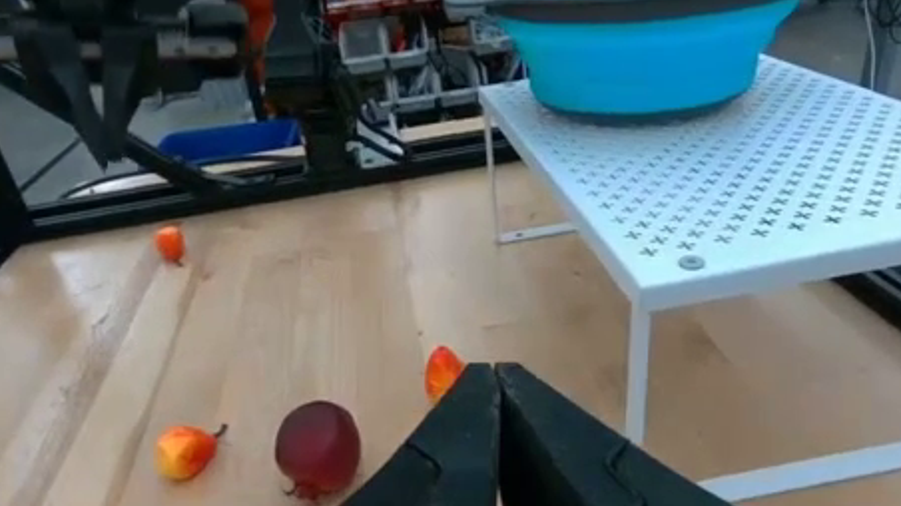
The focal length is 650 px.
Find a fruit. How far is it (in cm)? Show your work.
Location: (315, 443)
Edges: (302, 405), (333, 491)
Apparent span = √((333 - 302)² + (491 - 405)²) = 91 px
Physical span ≈ 4.9 cm
Depth = focal length × physical span / apparent span = 650 × 4.9 / 91 = 35.0 cm
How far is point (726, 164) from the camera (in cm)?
33.3
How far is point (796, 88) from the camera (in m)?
0.416
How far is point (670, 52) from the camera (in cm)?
34.6
